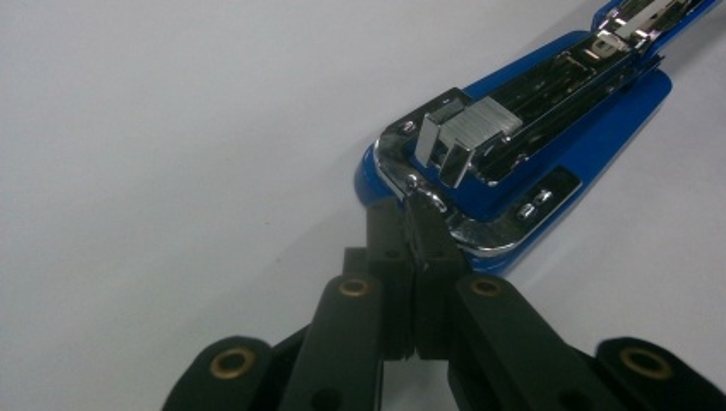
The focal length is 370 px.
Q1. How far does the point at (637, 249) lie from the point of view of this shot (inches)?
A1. That's 4.7 in.

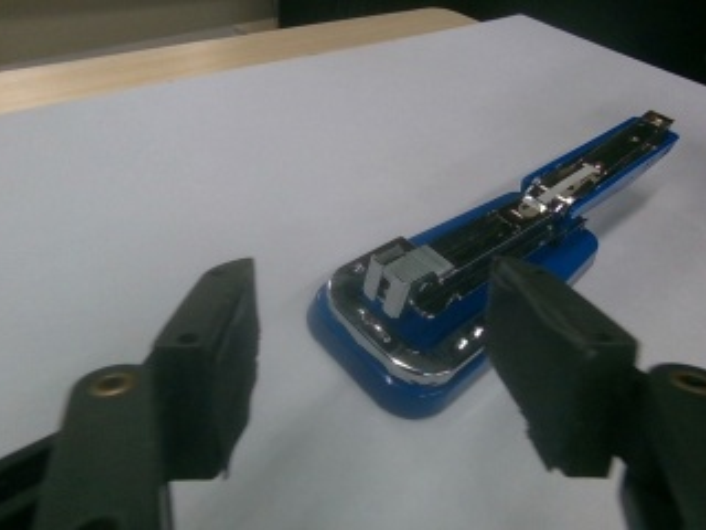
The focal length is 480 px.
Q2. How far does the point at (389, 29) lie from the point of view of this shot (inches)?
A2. That's 18.2 in.

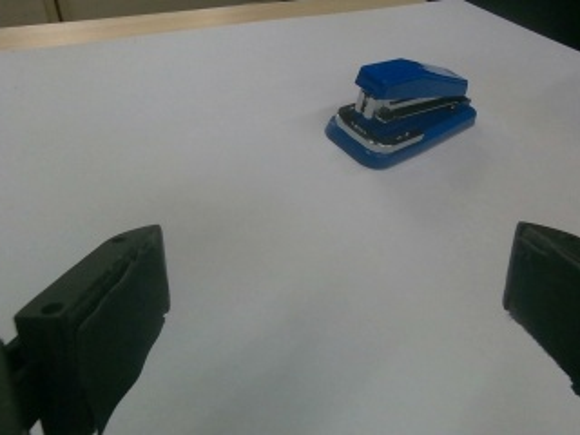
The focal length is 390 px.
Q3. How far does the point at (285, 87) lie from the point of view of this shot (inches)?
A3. That's 12.9 in.

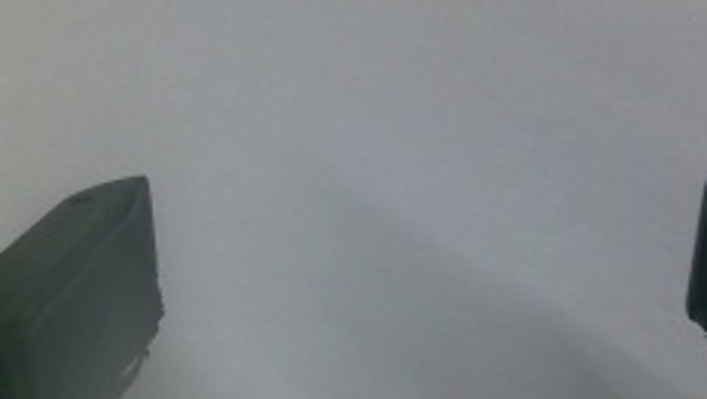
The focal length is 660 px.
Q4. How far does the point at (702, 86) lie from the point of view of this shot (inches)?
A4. That's 6.2 in.

